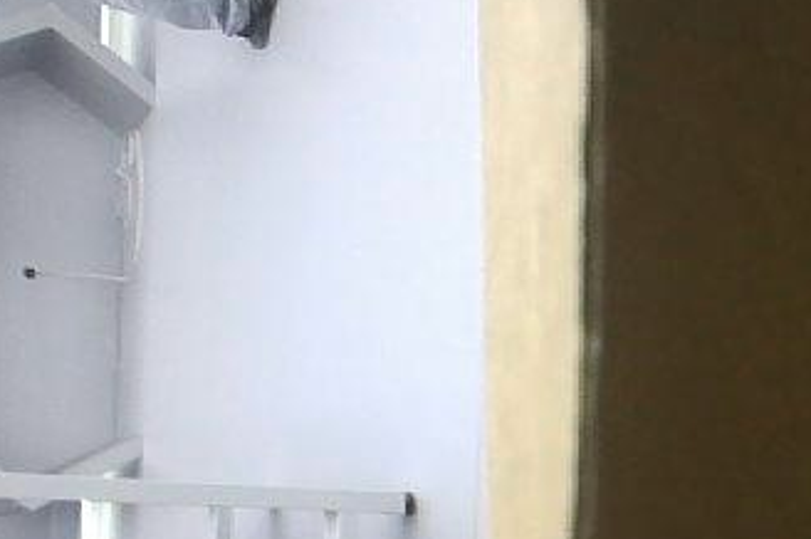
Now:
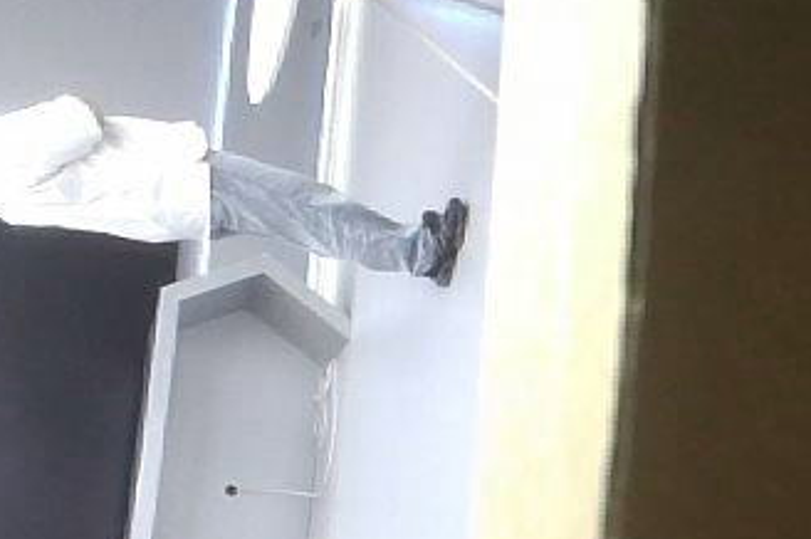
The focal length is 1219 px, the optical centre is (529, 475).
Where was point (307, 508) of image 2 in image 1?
[117, 292]
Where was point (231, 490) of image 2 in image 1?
[28, 273]
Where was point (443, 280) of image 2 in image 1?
[259, 41]
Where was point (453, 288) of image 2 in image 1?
[270, 49]
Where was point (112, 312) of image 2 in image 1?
out of view
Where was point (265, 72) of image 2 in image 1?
out of view
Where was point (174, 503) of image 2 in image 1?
out of view
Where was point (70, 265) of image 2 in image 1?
out of view
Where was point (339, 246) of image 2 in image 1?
out of view
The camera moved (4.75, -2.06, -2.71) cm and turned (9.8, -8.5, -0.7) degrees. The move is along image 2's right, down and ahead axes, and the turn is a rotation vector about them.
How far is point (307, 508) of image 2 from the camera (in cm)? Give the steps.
Match in image 1: (117, 292)
Lens distortion: small
Without the rotation = (117, 292) rotated by (-9.8, 8.5, 0.7) degrees = (315, 501)
Shift in x = 315 − 307 = 8 px, too small to triangulate
Estimated depth ≈ 480.8 cm
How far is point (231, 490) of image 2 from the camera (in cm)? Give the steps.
Match in image 1: (28, 273)
Lens distortion: small
Without the rotation = (28, 273) rotated by (-9.8, 8.5, 0.7) degrees = (235, 483)
Shift in y = 483 − 490 = -7 px, too small to triangulate
Estimated depth ≈ 470.3 cm
